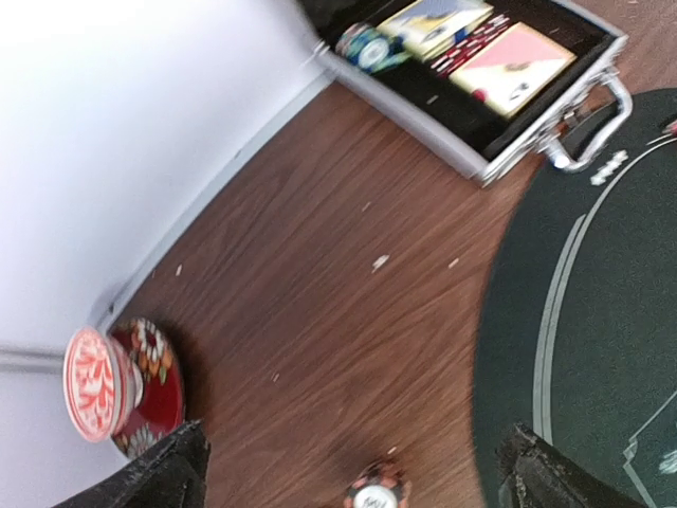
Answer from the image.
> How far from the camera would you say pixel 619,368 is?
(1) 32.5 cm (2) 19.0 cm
(2) 19.0 cm
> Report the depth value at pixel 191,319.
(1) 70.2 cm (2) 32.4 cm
(2) 32.4 cm
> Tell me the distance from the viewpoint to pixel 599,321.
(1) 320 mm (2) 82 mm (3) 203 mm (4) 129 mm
(3) 203 mm
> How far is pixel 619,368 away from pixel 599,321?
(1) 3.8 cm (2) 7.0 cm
(1) 3.8 cm
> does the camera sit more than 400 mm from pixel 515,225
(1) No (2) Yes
(1) No
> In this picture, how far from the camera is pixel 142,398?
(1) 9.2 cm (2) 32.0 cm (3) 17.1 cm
(2) 32.0 cm
